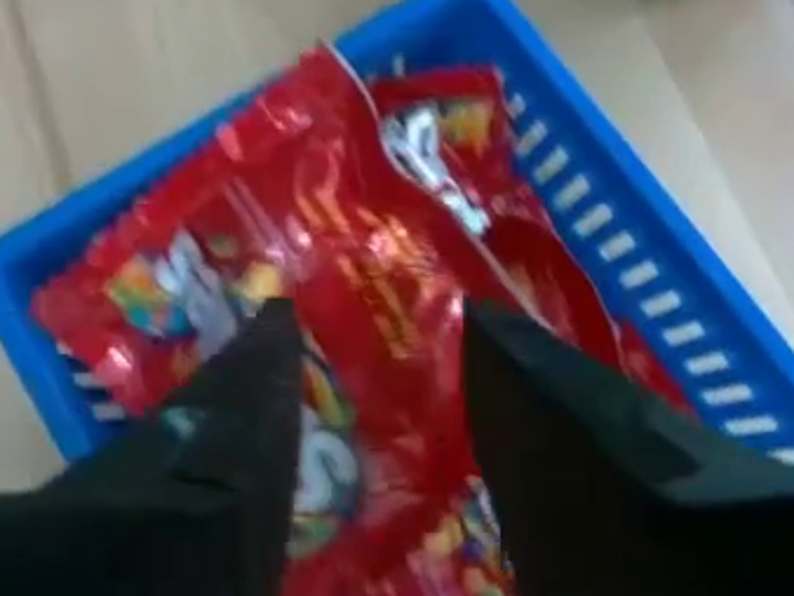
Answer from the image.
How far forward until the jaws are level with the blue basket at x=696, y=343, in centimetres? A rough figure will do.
Estimated 3 cm.
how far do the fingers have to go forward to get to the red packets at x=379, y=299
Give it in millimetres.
Around 16 mm to go.
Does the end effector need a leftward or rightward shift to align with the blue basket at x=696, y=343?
Right, as far as I can tell.
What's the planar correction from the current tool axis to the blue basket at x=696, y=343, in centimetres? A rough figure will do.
Go 6 cm right and 2 cm down.
